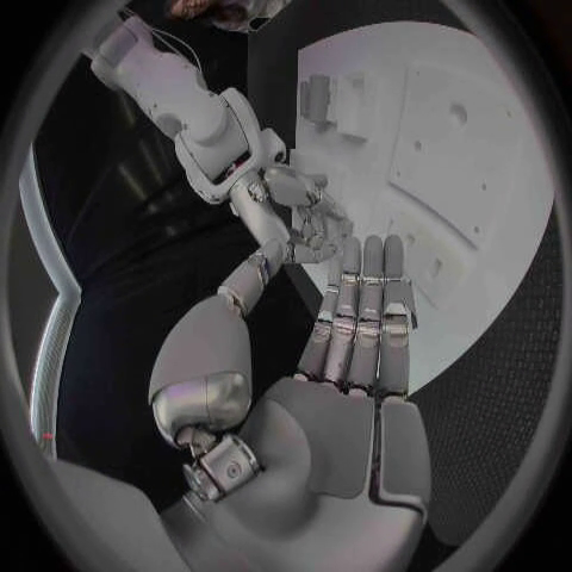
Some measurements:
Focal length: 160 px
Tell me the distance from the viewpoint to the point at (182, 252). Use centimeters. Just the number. 120.8
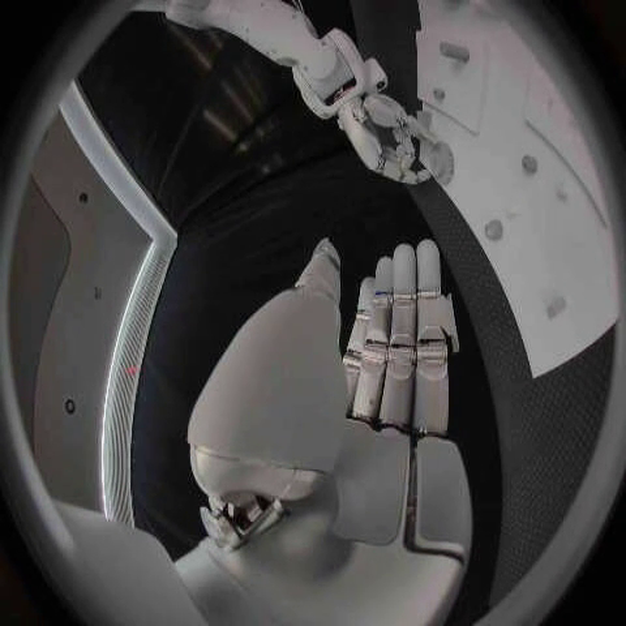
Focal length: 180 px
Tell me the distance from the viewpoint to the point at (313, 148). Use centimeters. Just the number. 121.7
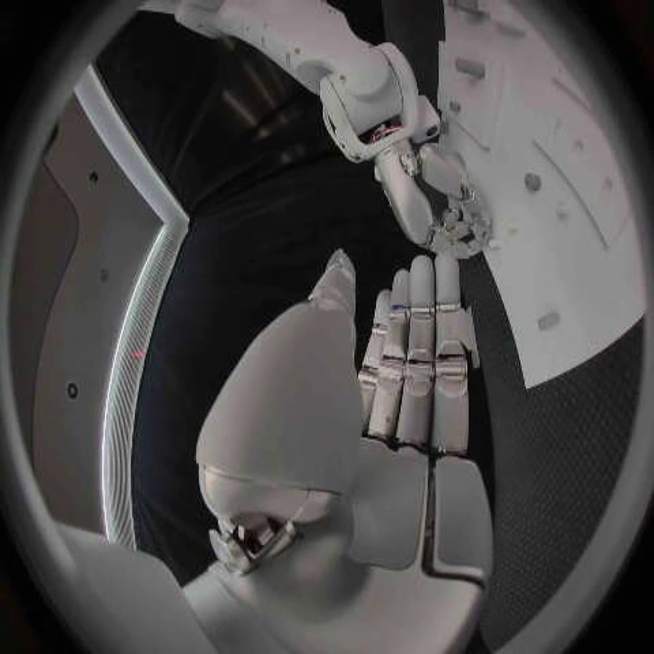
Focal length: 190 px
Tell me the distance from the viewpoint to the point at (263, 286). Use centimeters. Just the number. 95.2
